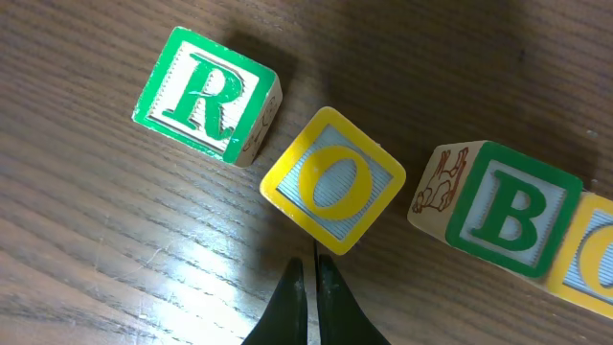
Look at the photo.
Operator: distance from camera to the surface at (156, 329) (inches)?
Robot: roughly 4 inches
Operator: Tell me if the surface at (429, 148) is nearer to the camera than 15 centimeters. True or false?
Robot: true
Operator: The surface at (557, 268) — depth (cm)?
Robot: roughly 8 centimeters
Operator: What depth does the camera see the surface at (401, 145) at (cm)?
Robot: roughly 11 centimeters
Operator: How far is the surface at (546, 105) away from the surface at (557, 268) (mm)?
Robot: roughly 61 millimeters
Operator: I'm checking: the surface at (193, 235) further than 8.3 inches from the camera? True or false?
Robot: false
